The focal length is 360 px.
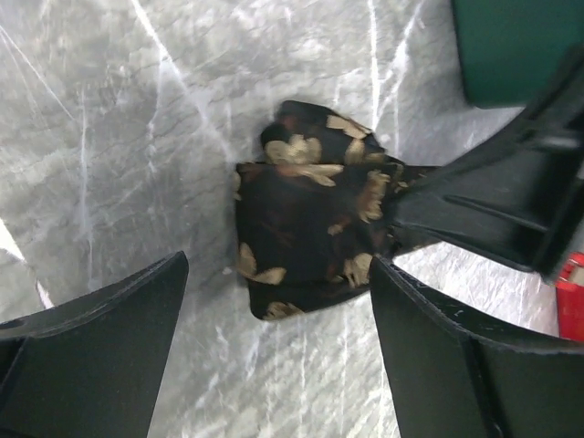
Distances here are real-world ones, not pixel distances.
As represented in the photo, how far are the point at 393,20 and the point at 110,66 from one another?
0.569ft

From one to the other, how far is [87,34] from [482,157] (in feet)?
0.579

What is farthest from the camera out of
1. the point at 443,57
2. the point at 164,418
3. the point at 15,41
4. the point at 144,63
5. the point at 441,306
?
the point at 443,57

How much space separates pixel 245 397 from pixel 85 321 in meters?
0.133

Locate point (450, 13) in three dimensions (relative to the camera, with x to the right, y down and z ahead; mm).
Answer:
(116, -151, 256)

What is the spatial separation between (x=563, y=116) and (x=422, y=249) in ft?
0.462

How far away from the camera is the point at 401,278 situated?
0.115 metres

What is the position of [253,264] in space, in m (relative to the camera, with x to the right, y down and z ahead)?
(-0.016, 0.018, 0.152)

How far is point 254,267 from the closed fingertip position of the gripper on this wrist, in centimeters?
1.0

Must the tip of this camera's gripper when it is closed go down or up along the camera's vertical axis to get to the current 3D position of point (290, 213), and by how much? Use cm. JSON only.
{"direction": "up", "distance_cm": 2.1}

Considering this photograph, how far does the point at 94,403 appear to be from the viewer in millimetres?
82

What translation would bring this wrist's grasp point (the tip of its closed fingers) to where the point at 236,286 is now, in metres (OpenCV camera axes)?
(-0.021, 0.015, 0.029)

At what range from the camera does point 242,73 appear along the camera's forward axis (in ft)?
0.548

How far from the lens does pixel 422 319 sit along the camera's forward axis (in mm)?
89

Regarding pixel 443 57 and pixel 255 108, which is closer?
pixel 255 108

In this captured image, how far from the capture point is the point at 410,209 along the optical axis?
196 mm

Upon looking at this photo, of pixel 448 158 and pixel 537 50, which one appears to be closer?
pixel 537 50

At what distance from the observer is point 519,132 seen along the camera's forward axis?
0.163 m

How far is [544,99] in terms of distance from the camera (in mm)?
164

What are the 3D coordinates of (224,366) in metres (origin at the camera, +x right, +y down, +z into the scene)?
(-0.034, 0.073, 0.179)

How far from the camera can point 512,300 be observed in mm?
375

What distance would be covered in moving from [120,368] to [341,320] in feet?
0.507

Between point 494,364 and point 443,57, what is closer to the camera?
point 494,364

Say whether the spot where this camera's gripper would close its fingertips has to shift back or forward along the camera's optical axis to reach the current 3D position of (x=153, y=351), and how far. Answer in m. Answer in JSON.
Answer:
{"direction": "back", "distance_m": 0.034}

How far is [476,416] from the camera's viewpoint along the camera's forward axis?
0.066 meters

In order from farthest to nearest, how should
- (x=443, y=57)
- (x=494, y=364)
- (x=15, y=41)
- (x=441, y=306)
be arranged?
(x=443, y=57) → (x=15, y=41) → (x=441, y=306) → (x=494, y=364)

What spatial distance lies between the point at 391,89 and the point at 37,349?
226mm
